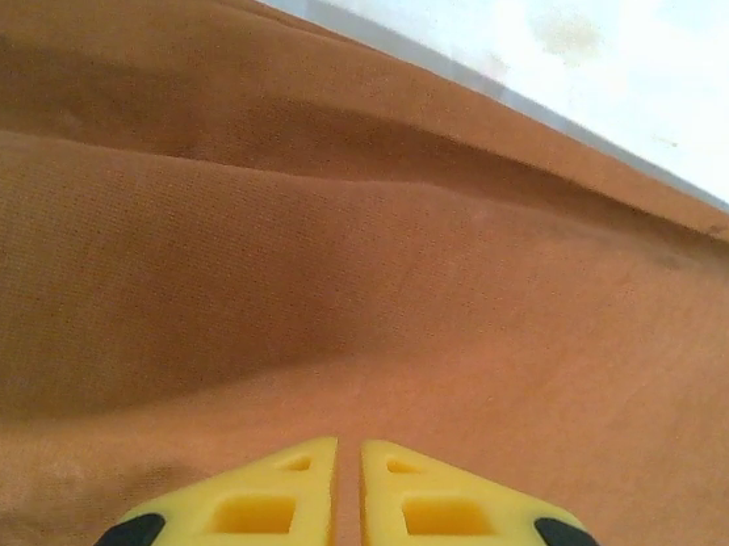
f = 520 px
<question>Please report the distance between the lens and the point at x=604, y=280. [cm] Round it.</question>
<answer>19 cm.</answer>
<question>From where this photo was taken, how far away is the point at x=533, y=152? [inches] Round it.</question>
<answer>Approximately 7 in.</answer>
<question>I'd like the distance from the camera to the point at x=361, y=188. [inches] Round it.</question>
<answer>It's 6 in away.</answer>
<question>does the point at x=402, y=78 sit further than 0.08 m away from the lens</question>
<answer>yep</answer>
